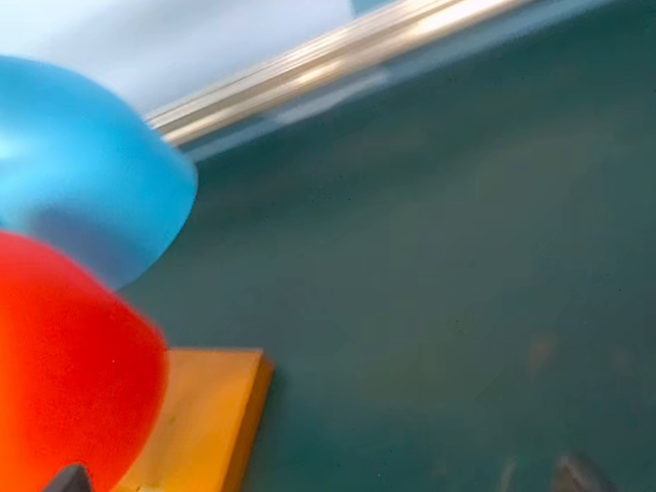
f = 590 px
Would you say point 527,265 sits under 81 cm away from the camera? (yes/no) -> Yes.
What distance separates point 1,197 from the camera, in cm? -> 27.7
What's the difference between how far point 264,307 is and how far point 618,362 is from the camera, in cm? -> 15.2
